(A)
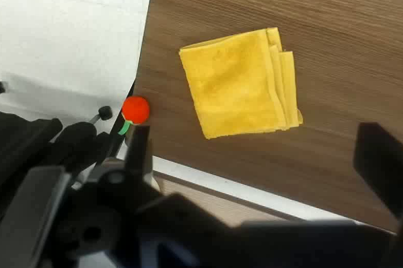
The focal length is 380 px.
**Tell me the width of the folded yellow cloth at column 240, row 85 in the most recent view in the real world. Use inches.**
7.5 inches

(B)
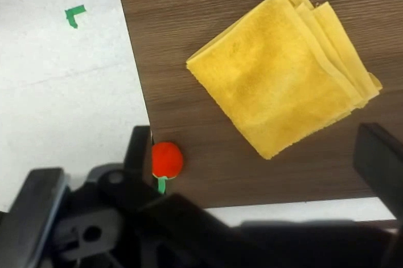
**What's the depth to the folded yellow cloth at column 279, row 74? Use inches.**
19.5 inches

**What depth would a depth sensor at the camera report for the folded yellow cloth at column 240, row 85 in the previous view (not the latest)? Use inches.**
26.4 inches

